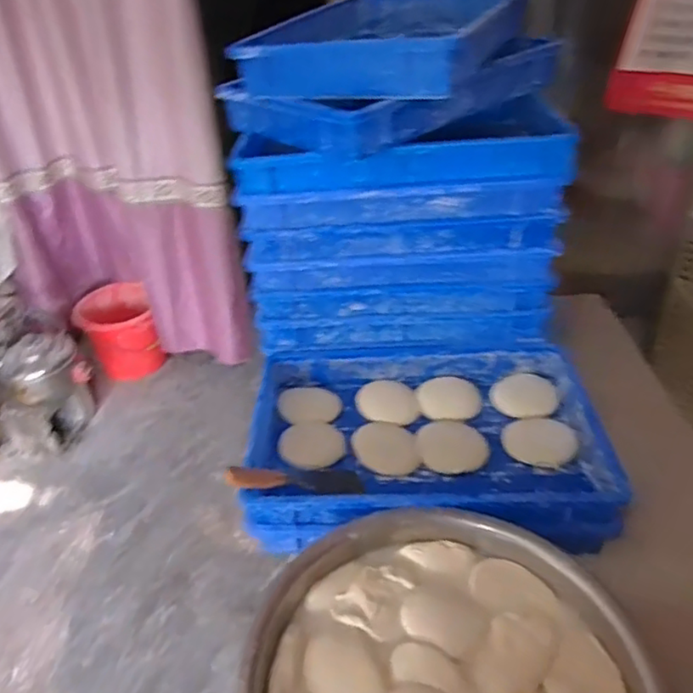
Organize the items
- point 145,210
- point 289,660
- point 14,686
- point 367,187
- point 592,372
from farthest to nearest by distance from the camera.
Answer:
point 145,210
point 14,686
point 592,372
point 367,187
point 289,660

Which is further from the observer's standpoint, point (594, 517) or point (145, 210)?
point (145, 210)

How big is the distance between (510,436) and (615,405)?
1.329 feet

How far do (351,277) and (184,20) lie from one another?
3.910ft

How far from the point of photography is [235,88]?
33.72 inches

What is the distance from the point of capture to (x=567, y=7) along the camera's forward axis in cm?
150.0

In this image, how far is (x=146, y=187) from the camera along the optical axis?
1.924 metres

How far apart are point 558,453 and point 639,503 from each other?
0.382 m

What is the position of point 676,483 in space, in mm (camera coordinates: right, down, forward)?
(560, 231, 1105)

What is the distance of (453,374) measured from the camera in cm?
102.5

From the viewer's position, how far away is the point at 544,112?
36.57 inches

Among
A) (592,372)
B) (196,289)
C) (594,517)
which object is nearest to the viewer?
(594,517)

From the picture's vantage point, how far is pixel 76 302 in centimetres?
234.7

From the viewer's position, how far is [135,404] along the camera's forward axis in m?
2.296

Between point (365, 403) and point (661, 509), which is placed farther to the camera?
point (661, 509)

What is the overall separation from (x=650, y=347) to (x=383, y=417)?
1087mm

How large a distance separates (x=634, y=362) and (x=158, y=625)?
4.286 feet

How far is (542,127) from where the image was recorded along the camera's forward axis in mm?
947

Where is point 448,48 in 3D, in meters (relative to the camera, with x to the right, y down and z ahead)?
(0.117, -0.343, 0.696)

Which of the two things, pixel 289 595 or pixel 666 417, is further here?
pixel 666 417

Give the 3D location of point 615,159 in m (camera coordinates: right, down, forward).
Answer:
(0.723, -0.509, 1.687)

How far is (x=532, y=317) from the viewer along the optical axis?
3.275ft

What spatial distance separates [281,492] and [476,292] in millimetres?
424
